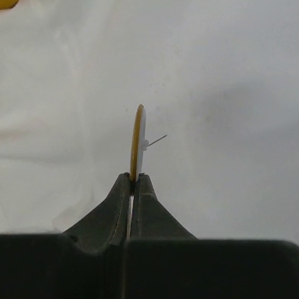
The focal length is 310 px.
**Question:** Could you estimate how much farther the surface at 214,70 is from the camera than the brooch at 139,140? Roughly is fine. Reply in plain English.
**Answer:** The range offset of the surface at 214,70 beyond the brooch at 139,140 is 6 cm.

**Question:** Could you estimate how much farther the surface at 94,99 is from the camera than the surface at 271,102? Roughly is fine. Reply in plain English.
**Answer:** The range offset of the surface at 94,99 beyond the surface at 271,102 is 5 cm.

**Question:** Could you estimate how much farther the surface at 76,146 is from the camera than the surface at 240,56? Roughly is fine. Reply in plain English.
**Answer:** The range offset of the surface at 76,146 beyond the surface at 240,56 is 7 cm.

**Question:** please estimate depth for the surface at 48,33
Roughly is fine. Reply in plain English.
**Answer:** Measured from the camera, the surface at 48,33 is 24 cm away.

**Question:** What's the spatial distance between the surface at 94,99 and the brooch at 139,140? Roughly is fine. Reply in plain English.
**Answer:** A string stretched from the surface at 94,99 to the brooch at 139,140 would measure 12 cm.

**Question:** What distance separates the surface at 170,149 from the camera? Roughly is fine. Reply in plain English.
**Answer:** Relative to the camera, the surface at 170,149 sits at a depth of 23 cm.

